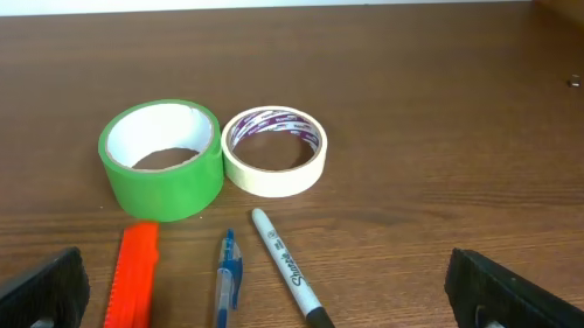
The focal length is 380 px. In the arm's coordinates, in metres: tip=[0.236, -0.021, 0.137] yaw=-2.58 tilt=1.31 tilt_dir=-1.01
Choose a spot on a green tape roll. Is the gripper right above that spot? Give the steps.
Green tape roll: at (160, 158)
Going straight down, the gripper lands: below the picture
Offset right in the picture ≈ -0.097 m
Offset up in the picture ≈ 0.188 m
Picture right, in the arm's axes = (cos(yaw), sin(yaw)) = (cos(-2.58), sin(-2.58)) = (-0.846, -0.533)
Picture up, in the arm's axes = (-sin(yaw), cos(yaw)) = (0.533, -0.846)
Move = offset right × picture right + offset up × picture up = -0.097 × (-0.846, -0.533) + 0.188 × (0.533, -0.846) = (0.182, -0.107) m
Target = tip + move = (0.236, -0.021) + (0.182, -0.107) = (0.418, -0.128) m
Length of the move = √(0.182² + (-0.107)²) = 0.211 m
Lined up (within 0.02 m)? 0.211 ≥ 0.02, so no
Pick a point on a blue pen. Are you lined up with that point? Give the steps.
Blue pen: at (224, 294)
Going straight down, the gripper lands: below the picture
Offset right in the picture ≈ -0.026 m
Offset up in the picture ≈ 0.064 m
Picture right, in the arm's axes = (cos(yaw), sin(yaw)) = (cos(-2.58), sin(-2.58)) = (-0.846, -0.533)
Picture up, in the arm's axes = (-sin(yaw), cos(yaw)) = (0.533, -0.846)
Move = offset right × picture right + offset up × picture up = -0.026 × (-0.846, -0.533) + 0.064 × (0.533, -0.846) = (0.056, -0.040) m
Target = tip + move = (0.236, -0.021) + (0.056, -0.040) = (0.292, -0.061) m
Length of the move = √(0.056² + (-0.040)²) = 0.069 m
Lined up (within 0.02 m)? 0.069 ≥ 0.02, so no
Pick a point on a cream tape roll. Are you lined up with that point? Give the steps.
Cream tape roll: at (275, 151)
Going straight down, the gripper lands: below the picture
Offset right in the picture ≈ 0.005 m
Offset up in the picture ≈ 0.202 m
Picture right, in the arm's axes = (cos(yaw), sin(yaw)) = (cos(-2.58), sin(-2.58)) = (-0.846, -0.533)
Picture up, in the arm's axes = (-sin(yaw), cos(yaw)) = (0.533, -0.846)
Move = offset right × picture right + offset up × picture up = 0.005 × (-0.846, -0.533) + 0.202 × (0.533, -0.846) = (0.103, -0.174) m
Target = tip + move = (0.236, -0.021) + (0.103, -0.174) = (0.339, -0.195) m
Length of the move = √(0.103² + (-0.174)²) = 0.202 m
Lined up (within 0.02 m)? 0.202 ≥ 0.02, so no
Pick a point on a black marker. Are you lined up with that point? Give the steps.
Black marker: at (292, 276)
Going straight down, the gripper lands: below the picture
Offset right in the picture ≈ 0.016 m
Offset up in the picture ≈ 0.075 m
Picture right, in the arm's axes = (cos(yaw), sin(yaw)) = (cos(-2.58), sin(-2.58)) = (-0.846, -0.533)
Picture up, in the arm's axes = (-sin(yaw), cos(yaw)) = (0.533, -0.846)
Move = offset right × picture right + offset up × picture up = 0.016 × (-0.846, -0.533) + 0.075 × (0.533, -0.846) = (0.026, -0.072) m
Target = tip + move = (0.236, -0.021) + (0.026, -0.072) = (0.262, -0.093) m
Length of the move = √(0.026² + (-0.072)²) = 0.077 m
Lined up (within 0.02 m)? 0.077 ≥ 0.02, so no
